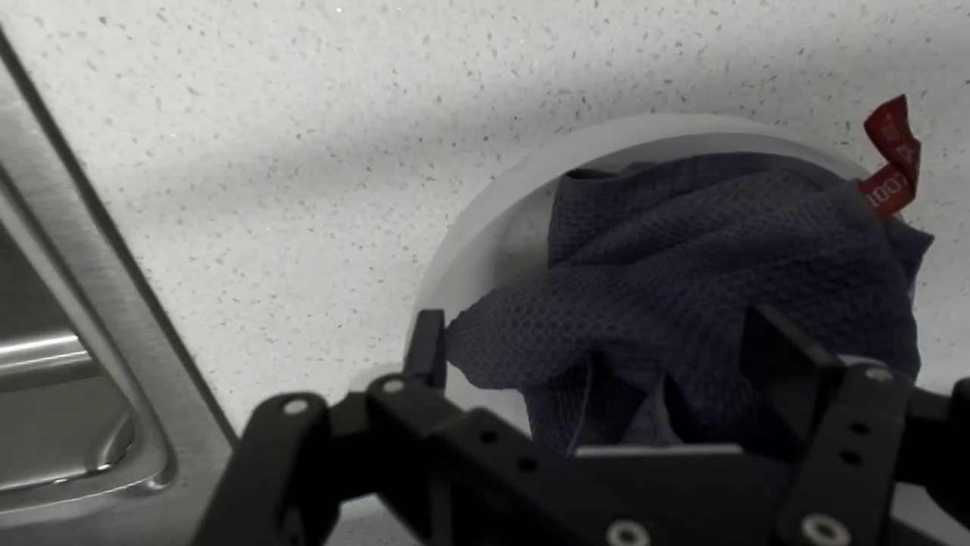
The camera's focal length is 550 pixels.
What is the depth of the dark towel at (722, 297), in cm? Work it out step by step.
True span ~ 16.3 cm
Endpoints: (461, 313), (910, 287)
Span in pixels = sqrt((910 - 461)**2 + (313 - 287)**2) = 450 px
Distance = focal length * true span / span in pixels = 550 * 16.3 / 450 = 19.9 cm
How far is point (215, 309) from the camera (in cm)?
28.5
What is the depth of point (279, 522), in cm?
7.9
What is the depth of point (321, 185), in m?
0.255
